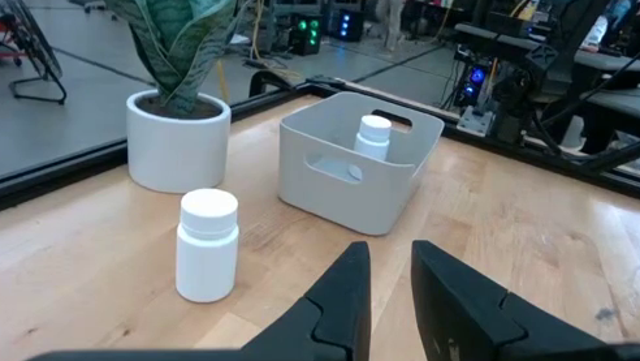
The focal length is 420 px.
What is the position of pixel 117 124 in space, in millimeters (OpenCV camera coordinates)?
(-1007, -280, 2169)

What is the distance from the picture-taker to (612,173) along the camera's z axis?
25.65 inches

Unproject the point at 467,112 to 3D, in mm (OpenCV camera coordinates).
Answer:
(272, -124, 755)

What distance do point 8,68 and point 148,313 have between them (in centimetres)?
296.8

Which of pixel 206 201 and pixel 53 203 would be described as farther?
pixel 53 203

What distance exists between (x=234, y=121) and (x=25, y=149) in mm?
1622

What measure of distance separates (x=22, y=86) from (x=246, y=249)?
2.619 m

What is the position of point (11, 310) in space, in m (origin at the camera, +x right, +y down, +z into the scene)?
(-0.184, 0.078, 0.261)

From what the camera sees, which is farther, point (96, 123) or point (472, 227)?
point (96, 123)

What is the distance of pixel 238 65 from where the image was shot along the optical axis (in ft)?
11.569

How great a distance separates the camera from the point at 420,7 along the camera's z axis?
3.714 m

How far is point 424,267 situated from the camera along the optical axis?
0.290 feet

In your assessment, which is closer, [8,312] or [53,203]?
[8,312]

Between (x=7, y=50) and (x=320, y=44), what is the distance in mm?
2363

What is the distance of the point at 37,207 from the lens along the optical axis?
1.165 feet

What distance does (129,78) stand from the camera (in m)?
2.803

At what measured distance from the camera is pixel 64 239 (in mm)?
326

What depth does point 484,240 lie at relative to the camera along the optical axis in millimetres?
428

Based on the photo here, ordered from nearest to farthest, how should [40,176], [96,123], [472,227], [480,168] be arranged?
1. [40,176]
2. [472,227]
3. [480,168]
4. [96,123]

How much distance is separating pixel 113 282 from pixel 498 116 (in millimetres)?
611

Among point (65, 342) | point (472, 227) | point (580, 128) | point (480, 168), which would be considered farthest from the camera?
point (580, 128)

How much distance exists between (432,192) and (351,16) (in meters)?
3.744

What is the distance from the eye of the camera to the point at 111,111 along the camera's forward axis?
2.287m
